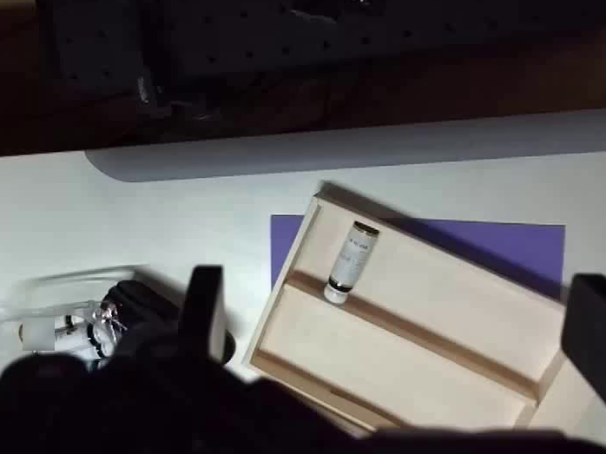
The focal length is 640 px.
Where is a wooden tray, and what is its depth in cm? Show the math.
Location: (431, 355)
Opposite edges: (276, 284), (575, 422)
Size in the image = sqrt((575 - 276)**2 + (422 - 284)**2) = 329 px
Physical size ~ 28.9 cm
Depth = focal length * physical size / size in the image = 640 * 28.9 / 329 = 56.2 cm
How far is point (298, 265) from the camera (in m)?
0.592
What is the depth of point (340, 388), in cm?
61.0
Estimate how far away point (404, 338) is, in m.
0.579
